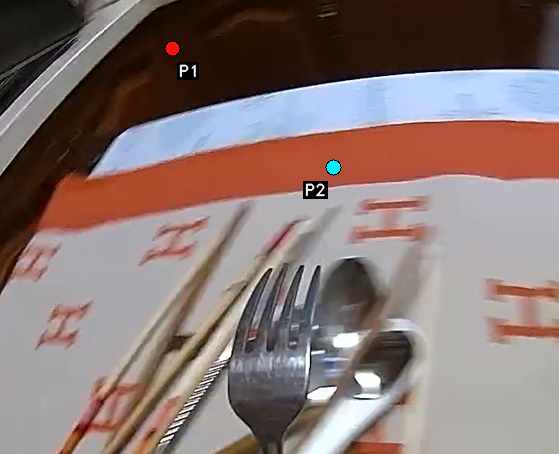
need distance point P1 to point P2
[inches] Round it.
29 inches

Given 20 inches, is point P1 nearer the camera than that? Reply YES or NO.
NO

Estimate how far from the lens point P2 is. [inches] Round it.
Depth: 16 inches.

